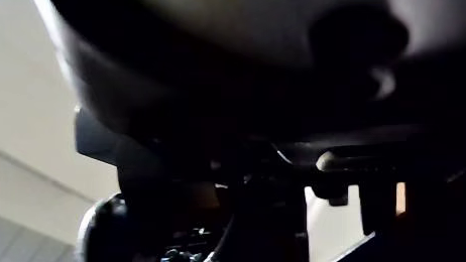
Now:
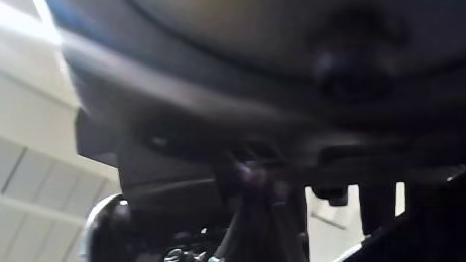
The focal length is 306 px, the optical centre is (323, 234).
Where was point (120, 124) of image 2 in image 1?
on the gripper
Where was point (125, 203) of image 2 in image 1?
on the gripper
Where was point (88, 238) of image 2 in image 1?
on the gripper
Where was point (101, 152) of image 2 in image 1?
on the gripper
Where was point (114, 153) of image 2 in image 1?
on the gripper
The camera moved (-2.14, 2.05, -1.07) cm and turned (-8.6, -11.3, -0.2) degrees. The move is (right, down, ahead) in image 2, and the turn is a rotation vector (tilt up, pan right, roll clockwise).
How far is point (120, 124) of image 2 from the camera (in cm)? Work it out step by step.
In image 1: it moves with the camera, so can't triangulate
Depth ≈ 5.8 cm
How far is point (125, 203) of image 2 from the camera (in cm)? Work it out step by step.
In image 1: it moves with the camera, so can't triangulate
Depth ≈ 6.5 cm
